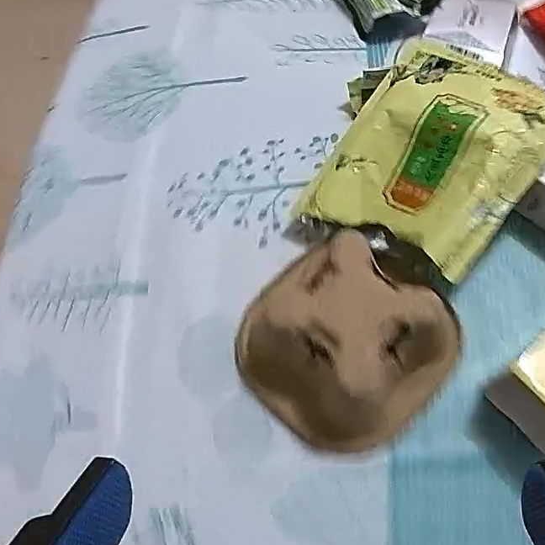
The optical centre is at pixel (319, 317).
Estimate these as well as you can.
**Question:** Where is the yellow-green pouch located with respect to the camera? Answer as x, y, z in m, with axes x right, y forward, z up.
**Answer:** 0.063, 0.257, 0.085

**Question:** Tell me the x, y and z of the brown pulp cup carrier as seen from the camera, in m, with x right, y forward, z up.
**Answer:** 0.011, 0.221, -0.011

